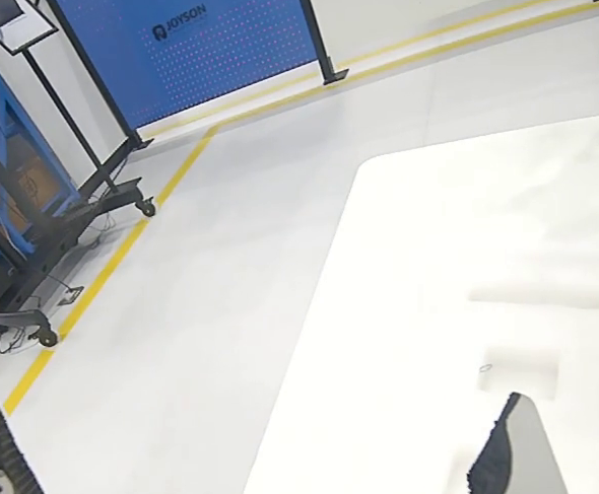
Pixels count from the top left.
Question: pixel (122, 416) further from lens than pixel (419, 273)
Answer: Yes

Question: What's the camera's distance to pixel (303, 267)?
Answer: Approximately 1.73 metres

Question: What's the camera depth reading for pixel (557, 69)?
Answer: Approximately 2.28 metres

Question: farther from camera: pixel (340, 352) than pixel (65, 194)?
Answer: No

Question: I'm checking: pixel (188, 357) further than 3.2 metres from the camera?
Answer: No

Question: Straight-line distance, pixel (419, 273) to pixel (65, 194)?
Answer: Approximately 3.05 metres

